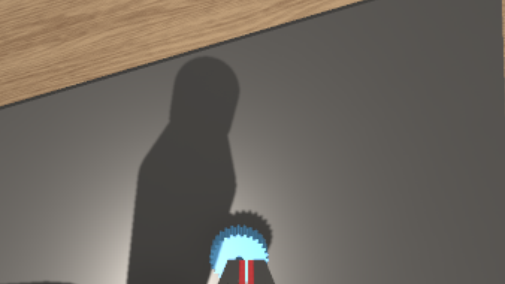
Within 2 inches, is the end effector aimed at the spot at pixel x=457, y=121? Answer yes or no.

No

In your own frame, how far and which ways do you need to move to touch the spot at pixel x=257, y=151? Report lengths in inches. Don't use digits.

Zero inches right / zero inches up / four inches forward

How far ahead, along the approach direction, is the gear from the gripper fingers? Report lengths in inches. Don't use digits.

Three inches

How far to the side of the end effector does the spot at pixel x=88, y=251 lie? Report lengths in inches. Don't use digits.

Four inches left

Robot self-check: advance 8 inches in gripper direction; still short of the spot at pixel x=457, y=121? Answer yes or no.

No

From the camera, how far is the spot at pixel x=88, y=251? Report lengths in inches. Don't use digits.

Nine inches

